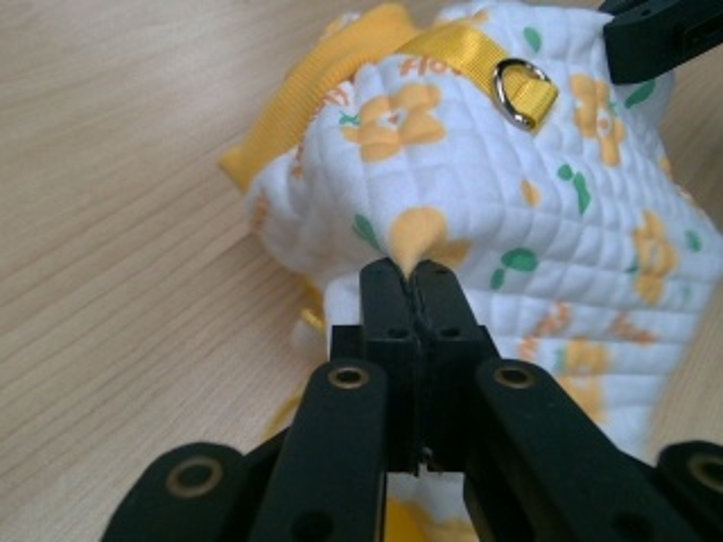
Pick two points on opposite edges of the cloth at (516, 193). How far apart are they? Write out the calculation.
Physical size: about 16.7 cm
Edges: (277, 96), (721, 276)
Apparent size = sqrt((721 - 277)^2 + (276 - 96)^2) = 479 px
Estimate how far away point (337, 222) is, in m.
0.119
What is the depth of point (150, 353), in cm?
17.7
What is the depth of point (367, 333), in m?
0.077
